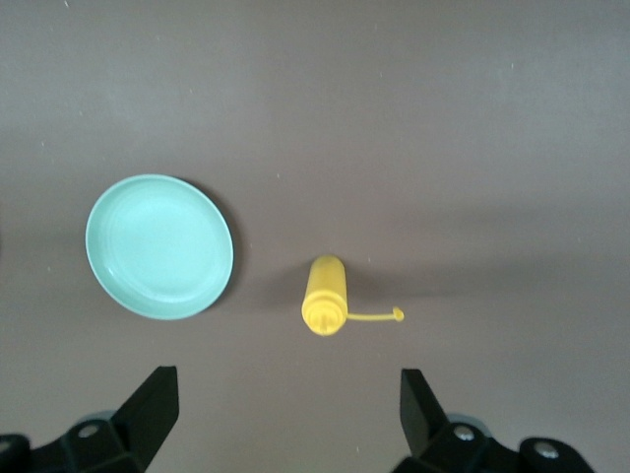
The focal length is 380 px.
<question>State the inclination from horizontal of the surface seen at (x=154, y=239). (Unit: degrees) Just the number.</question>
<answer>1</answer>
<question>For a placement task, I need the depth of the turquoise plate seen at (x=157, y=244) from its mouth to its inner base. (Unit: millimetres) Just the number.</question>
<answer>20</answer>
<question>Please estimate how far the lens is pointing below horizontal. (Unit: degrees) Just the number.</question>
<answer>76</answer>
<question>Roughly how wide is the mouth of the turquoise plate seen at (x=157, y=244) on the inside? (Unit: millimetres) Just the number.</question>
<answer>188</answer>
